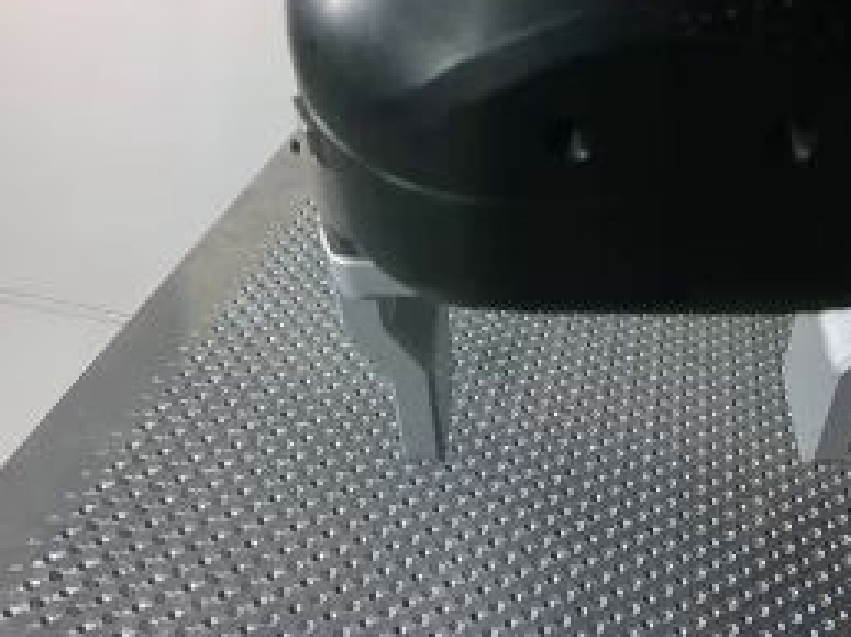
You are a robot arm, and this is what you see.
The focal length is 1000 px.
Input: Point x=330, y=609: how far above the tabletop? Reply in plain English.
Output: Point x=330, y=609 is 0.0 cm above the tabletop.
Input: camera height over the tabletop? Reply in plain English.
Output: The lens's height over the tabletop is 45.4 cm.
